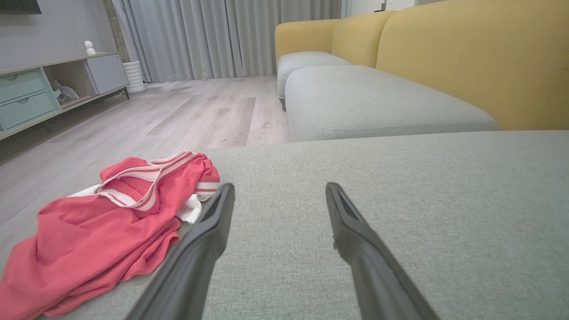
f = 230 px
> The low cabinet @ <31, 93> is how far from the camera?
149.7 cm
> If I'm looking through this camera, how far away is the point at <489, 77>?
74.4 cm
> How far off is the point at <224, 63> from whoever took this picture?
357.1 cm
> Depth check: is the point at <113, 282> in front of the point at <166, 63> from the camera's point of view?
yes
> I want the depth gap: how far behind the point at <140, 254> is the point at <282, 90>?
164.7 cm
